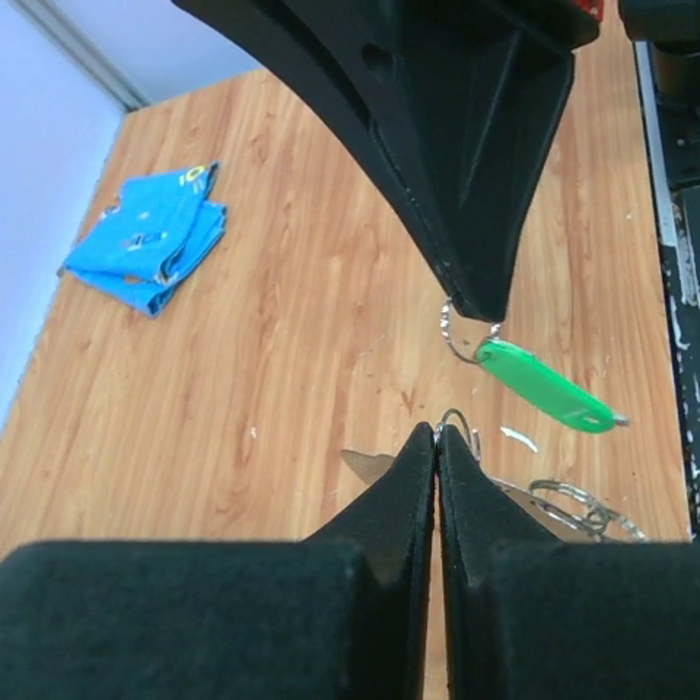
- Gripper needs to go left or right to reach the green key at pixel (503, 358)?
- Right.
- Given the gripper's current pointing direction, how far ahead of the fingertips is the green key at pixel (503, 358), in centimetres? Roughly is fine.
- 4 centimetres along the approach axis.
